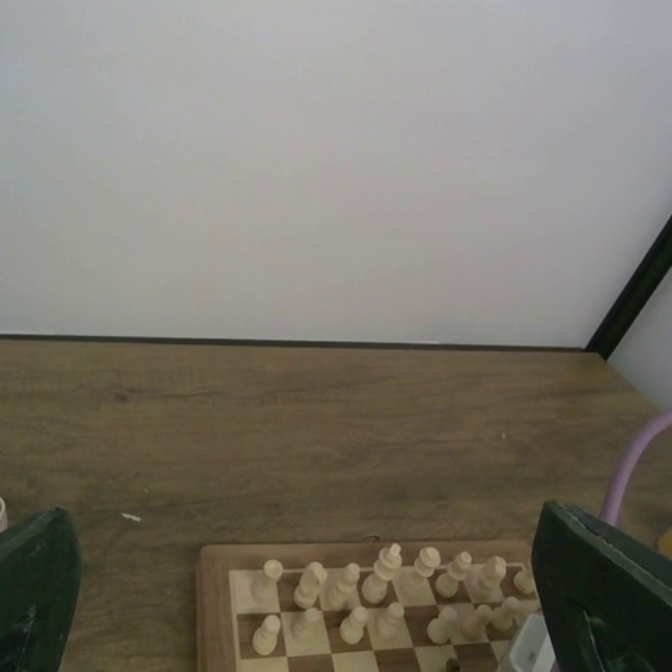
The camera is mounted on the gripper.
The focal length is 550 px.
Q1. From what the wrist cam shows, up or down to be dead-on the board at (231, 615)?
A1. Down

Q2. how far is the board in front of gripper along the direction its pointing
(Unit: centimetres) A rough figure will do. Say it as you would aloud.
A2. Nineteen centimetres

Q3. Do we move right or left to line up with the board?
A3. Left

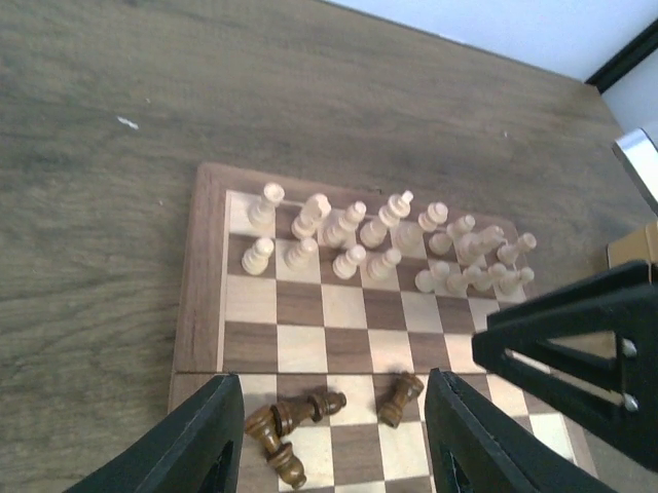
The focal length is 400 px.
Q4. how far is the board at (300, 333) in front of gripper along the direction its pointing
(Unit: centimetres) A rough figure will do. Say it as you would aloud.
A4. Thirteen centimetres

Q5. Do we move right or left to line up with the board?
A5. Left

